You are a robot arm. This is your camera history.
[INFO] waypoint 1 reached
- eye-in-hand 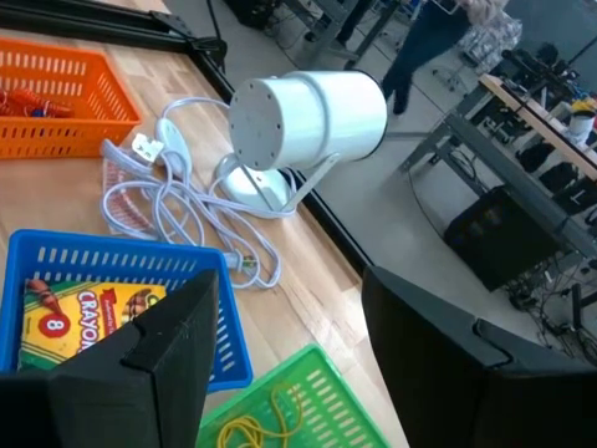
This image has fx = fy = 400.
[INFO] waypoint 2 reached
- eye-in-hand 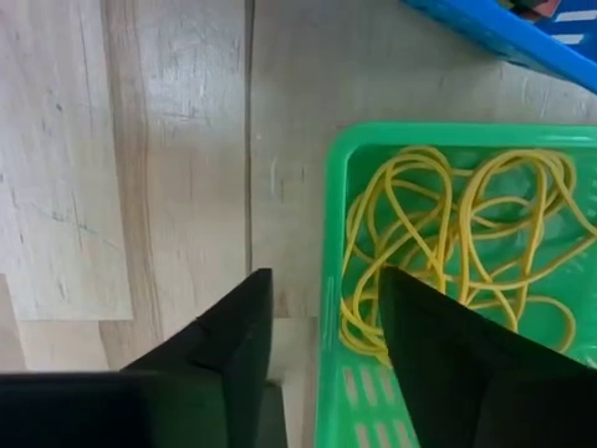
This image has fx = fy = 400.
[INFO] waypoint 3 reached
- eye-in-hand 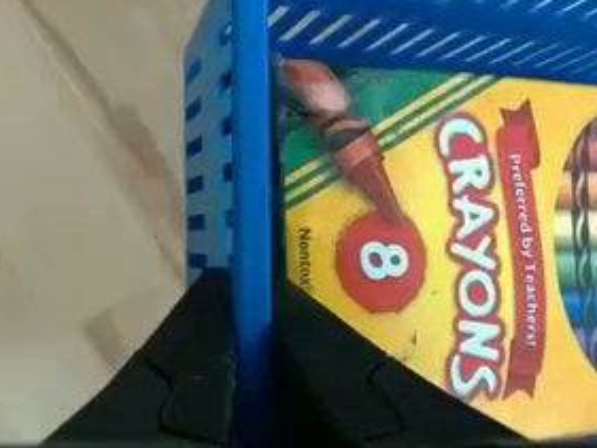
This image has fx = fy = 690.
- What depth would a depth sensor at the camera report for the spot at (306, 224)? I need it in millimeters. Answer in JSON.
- {"value_mm": 163}
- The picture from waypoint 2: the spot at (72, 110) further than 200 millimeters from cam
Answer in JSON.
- {"value": false}
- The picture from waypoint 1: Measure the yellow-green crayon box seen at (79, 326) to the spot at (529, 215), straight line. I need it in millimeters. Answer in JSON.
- {"value_mm": 2541}
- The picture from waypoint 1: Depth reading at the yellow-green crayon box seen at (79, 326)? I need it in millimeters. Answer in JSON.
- {"value_mm": 249}
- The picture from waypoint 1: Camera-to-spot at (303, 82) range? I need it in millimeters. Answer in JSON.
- {"value_mm": 406}
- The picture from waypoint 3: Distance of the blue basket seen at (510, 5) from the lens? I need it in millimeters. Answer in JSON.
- {"value_mm": 157}
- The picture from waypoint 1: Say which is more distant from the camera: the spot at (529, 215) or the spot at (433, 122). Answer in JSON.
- {"value": "spot at (433, 122)"}
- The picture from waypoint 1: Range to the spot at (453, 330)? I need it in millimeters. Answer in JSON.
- {"value_mm": 73}
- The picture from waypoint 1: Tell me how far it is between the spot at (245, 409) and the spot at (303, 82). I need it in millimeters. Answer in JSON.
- {"value_mm": 303}
